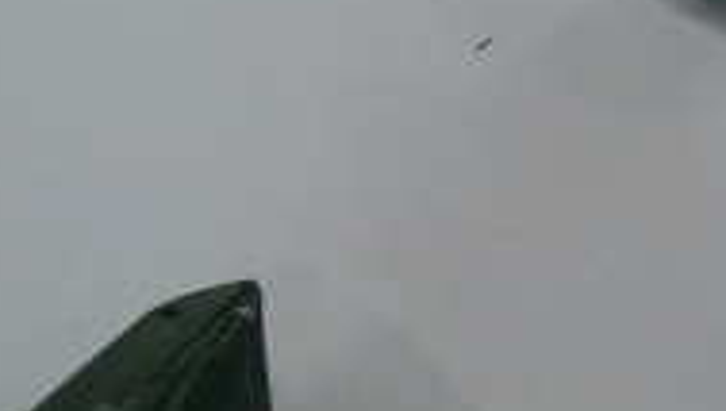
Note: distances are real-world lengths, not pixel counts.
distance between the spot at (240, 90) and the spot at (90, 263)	3.4 centimeters.
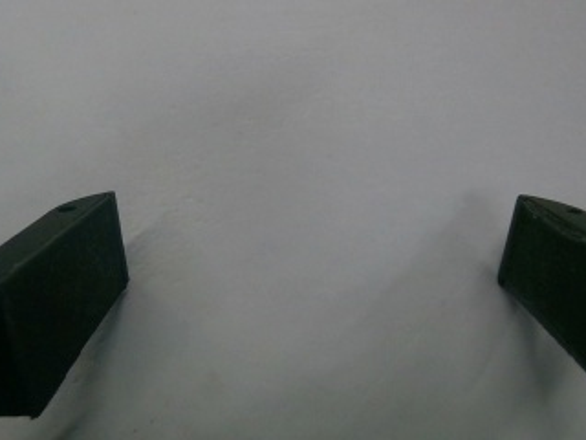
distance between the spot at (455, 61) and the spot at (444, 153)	3.8 centimeters.
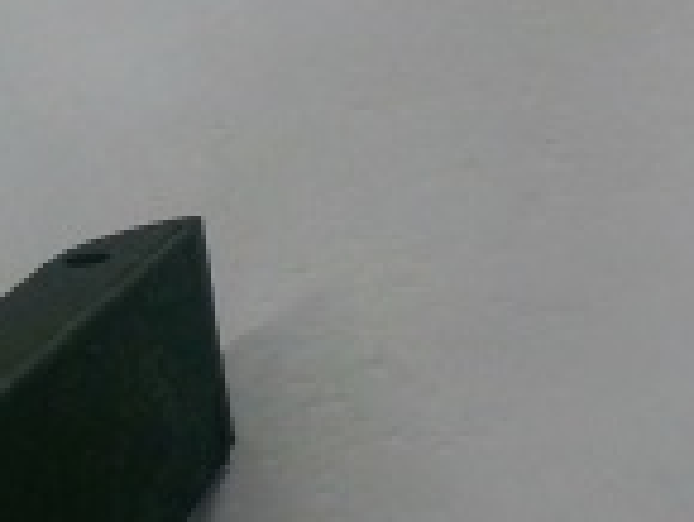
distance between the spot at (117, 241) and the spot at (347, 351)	2.7 centimeters.
